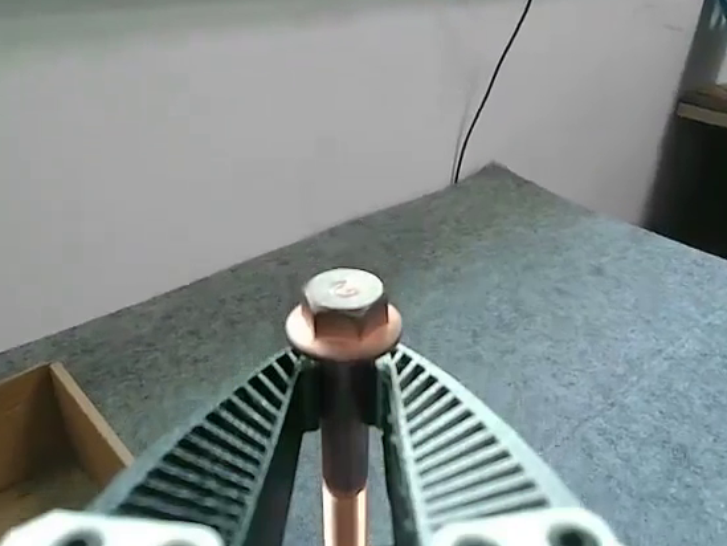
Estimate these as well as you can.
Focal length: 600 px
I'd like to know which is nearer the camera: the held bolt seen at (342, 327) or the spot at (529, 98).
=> the held bolt seen at (342, 327)
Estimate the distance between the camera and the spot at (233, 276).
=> 52.5 cm
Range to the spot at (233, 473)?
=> 9.3 cm
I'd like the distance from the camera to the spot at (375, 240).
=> 59.5 cm
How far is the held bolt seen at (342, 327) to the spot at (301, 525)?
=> 23.8 cm
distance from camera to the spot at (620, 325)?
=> 48.3 cm
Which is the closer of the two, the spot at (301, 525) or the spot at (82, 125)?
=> the spot at (301, 525)
